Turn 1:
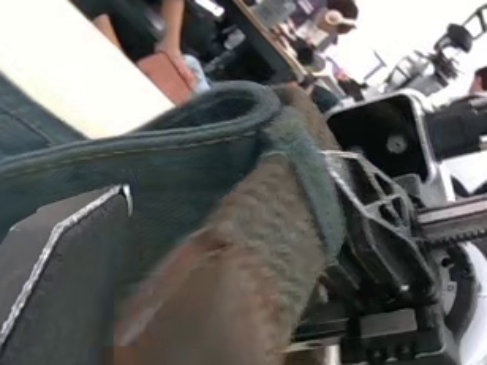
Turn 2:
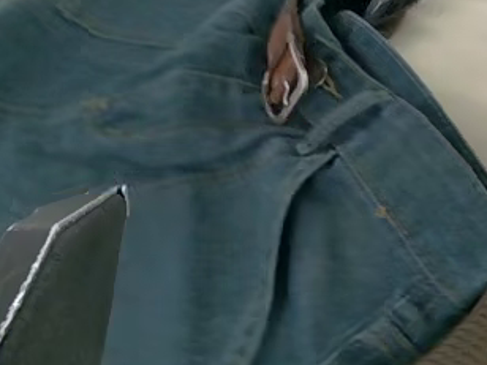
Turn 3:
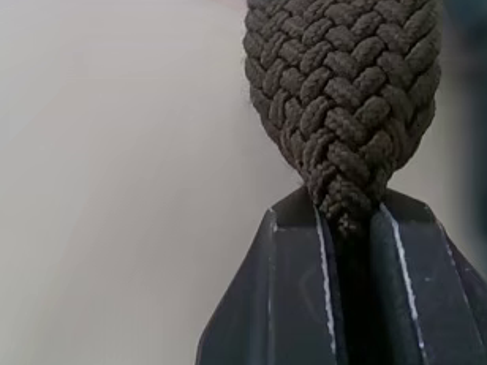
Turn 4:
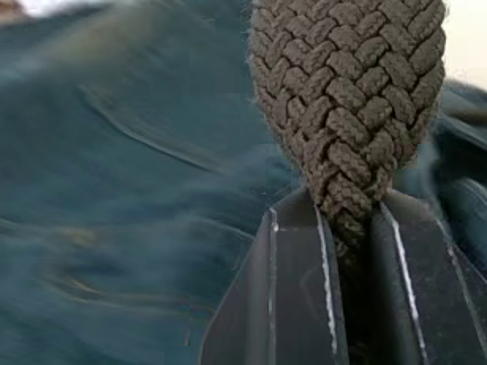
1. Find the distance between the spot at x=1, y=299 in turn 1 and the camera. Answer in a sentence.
The camera is 0.069 m from the spot at x=1, y=299 in turn 1.
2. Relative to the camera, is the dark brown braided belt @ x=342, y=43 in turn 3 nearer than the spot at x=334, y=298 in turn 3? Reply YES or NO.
NO
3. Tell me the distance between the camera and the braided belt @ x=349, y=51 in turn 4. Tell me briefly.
It's 0.091 m away.
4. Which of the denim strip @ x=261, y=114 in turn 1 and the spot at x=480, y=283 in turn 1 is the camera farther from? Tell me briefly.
It would be the spot at x=480, y=283 in turn 1.
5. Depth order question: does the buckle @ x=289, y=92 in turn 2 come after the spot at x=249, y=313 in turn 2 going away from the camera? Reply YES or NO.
YES
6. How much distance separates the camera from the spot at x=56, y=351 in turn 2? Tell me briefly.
I'd say 0.075 m.
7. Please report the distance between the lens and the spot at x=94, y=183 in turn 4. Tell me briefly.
Its depth is about 0.301 m.
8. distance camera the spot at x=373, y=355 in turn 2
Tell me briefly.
Roughly 0.250 m.
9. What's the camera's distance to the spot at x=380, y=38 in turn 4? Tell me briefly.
Around 0.091 m.
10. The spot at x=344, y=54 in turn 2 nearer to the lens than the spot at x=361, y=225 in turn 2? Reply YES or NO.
NO
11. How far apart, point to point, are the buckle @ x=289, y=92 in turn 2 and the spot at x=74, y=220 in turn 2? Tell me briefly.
Around 0.275 m.
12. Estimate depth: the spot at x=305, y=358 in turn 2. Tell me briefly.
Depth: 0.255 m.
